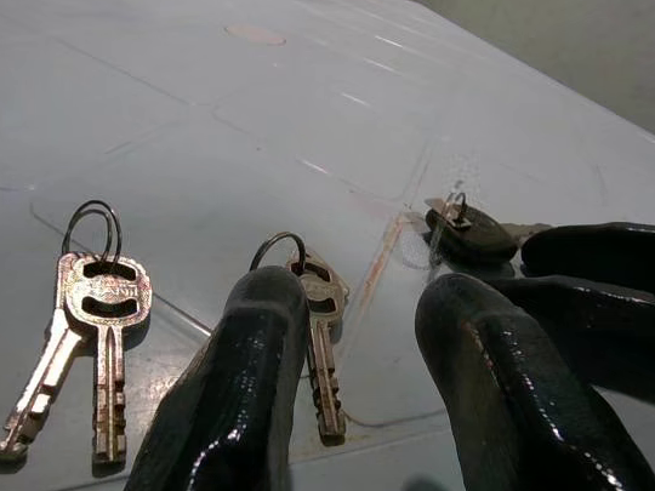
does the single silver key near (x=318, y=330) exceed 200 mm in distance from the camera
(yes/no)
no
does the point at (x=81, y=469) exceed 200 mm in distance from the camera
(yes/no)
no
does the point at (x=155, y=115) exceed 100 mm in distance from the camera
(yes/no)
yes
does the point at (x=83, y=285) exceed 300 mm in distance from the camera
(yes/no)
no
